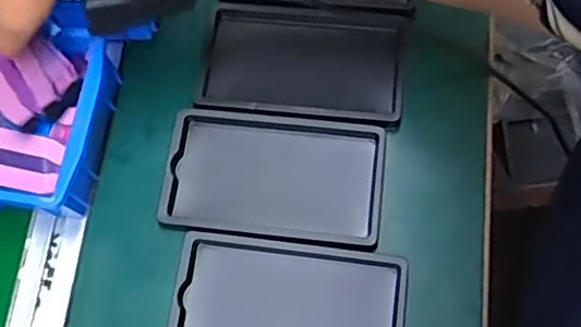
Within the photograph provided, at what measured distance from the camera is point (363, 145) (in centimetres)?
49.8

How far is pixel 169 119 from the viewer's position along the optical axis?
0.521 m

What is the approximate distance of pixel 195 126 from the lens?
1.676ft

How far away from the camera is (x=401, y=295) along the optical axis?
18.31 inches

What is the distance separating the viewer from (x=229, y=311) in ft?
1.528

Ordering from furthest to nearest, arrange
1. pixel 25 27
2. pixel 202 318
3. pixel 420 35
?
1. pixel 420 35
2. pixel 202 318
3. pixel 25 27

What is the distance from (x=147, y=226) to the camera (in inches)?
19.47

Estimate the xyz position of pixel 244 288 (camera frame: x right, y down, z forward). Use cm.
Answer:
(-3.3, 8.9, 47.2)

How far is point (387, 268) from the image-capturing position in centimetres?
46.9

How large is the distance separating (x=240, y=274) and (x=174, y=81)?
165 millimetres

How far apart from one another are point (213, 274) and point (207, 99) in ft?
0.433

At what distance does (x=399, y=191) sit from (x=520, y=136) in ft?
1.394

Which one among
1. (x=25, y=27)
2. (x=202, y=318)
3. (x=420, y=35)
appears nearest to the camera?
(x=25, y=27)

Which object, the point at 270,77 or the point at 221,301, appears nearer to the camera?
the point at 221,301

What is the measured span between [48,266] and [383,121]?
0.894ft

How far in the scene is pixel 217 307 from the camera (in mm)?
466

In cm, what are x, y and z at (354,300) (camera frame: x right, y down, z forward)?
(4.5, 9.7, 46.8)

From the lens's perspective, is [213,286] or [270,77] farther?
[270,77]

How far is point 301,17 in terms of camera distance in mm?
537

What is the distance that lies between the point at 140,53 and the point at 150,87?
0.029 m

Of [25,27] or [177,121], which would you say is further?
[177,121]

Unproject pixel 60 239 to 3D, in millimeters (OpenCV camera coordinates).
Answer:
(-174, 57, 504)

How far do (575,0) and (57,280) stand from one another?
0.395m
